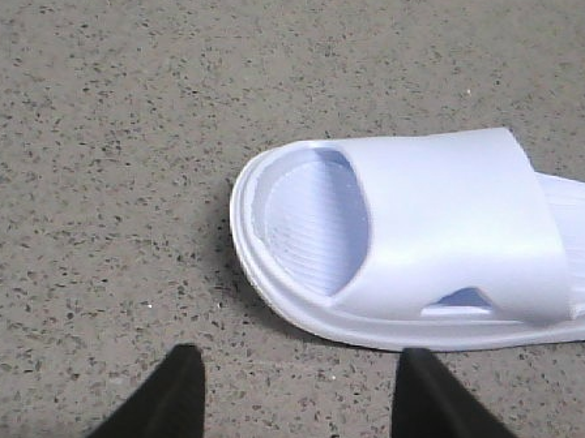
### How far back is the point at x=398, y=12 relative to the point at x=237, y=323, as seen by the camera (m)? Reply in plain English.
It's 0.174 m deeper.

### dist the point at x=86, y=339 to the point at x=237, y=323 (m)? Reply in plain English.
Approximately 0.054 m.

### Next: the point at x=86, y=339 or the point at x=175, y=111, which is closer to the camera? Reply in plain English.
The point at x=86, y=339 is the nearer one.

### Checking: how far is the point at x=397, y=54 from my camera right now (m)? Reply in plain English.
The depth is 0.393 m.

### Compute the depth of the point at x=519, y=359 in camera coordinates. Answer in m. Reply in plain English.
About 0.286 m from the camera.

